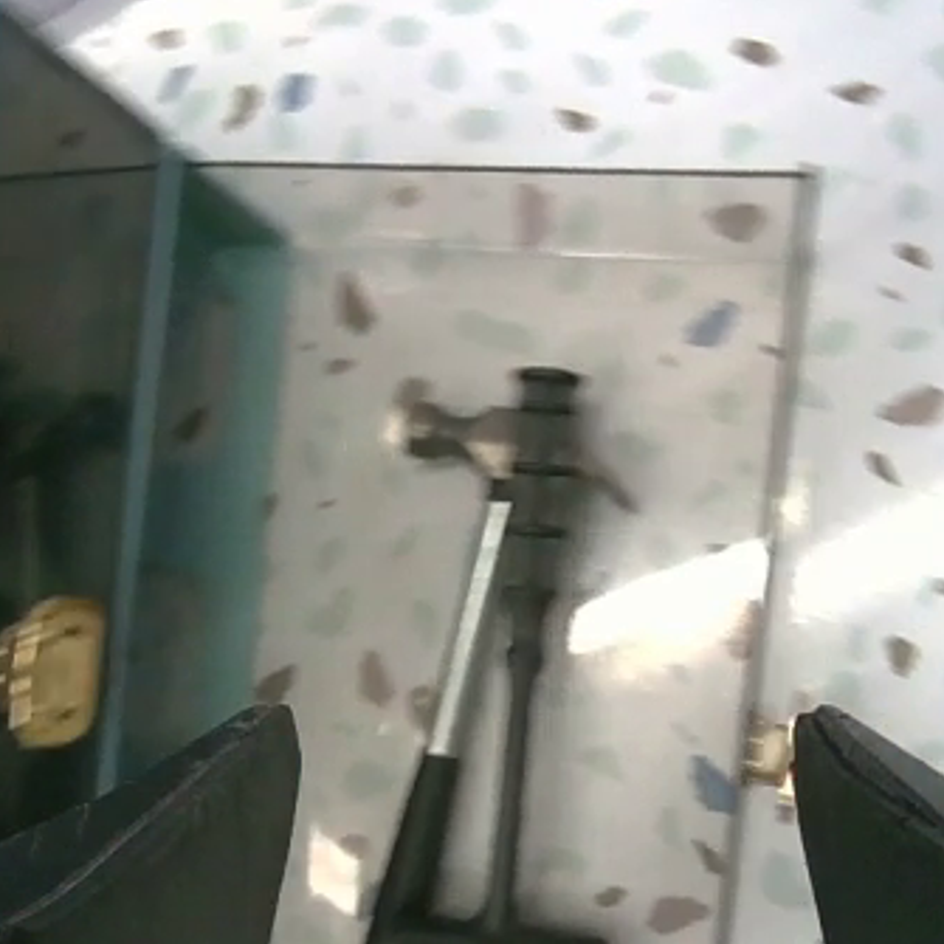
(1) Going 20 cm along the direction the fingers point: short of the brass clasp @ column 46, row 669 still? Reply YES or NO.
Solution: NO
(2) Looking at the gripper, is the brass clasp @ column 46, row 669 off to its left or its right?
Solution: It's left for the brass clasp @ column 46, row 669.
